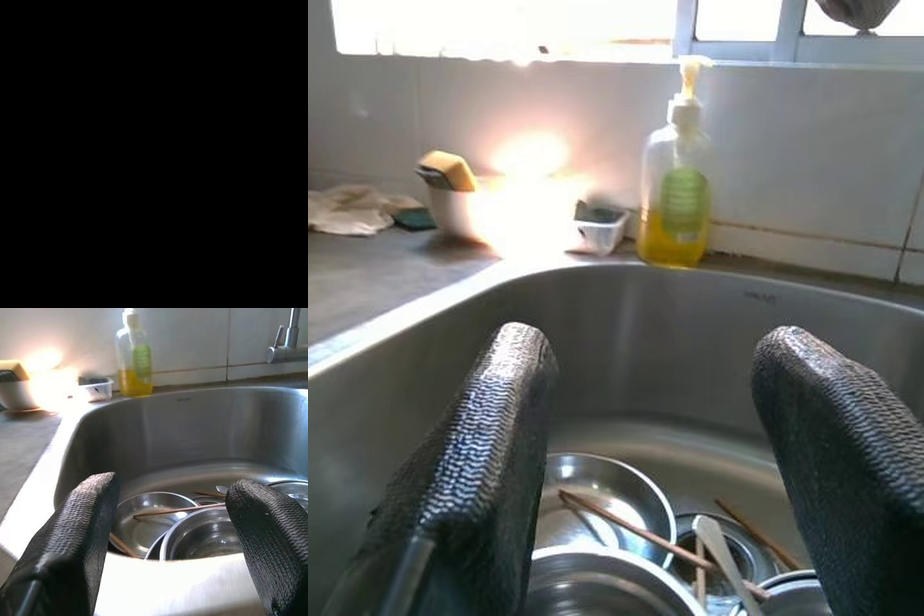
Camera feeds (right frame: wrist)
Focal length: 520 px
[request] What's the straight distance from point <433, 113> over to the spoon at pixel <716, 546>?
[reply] ~0.591m
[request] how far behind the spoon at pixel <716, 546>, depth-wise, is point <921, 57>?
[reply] Approximately 0.142m.
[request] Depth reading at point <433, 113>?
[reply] Depth: 0.656m.
